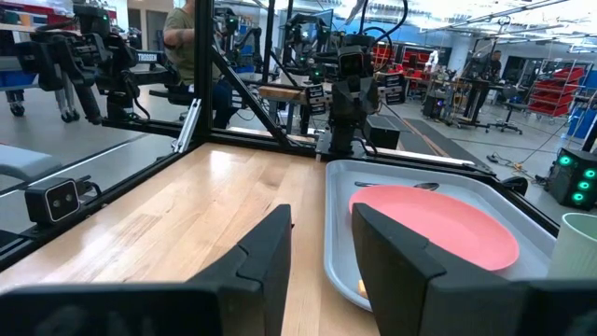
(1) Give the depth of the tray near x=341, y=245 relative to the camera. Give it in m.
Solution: About 0.416 metres.
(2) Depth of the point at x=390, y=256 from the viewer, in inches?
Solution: About 3.0 inches.
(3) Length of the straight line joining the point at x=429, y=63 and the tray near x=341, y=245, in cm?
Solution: About 511.0 centimetres.
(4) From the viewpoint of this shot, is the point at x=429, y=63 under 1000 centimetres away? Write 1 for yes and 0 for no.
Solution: 1
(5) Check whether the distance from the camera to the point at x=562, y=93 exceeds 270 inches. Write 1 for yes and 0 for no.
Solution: 0
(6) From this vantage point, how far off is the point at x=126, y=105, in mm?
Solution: About 783 millimetres.
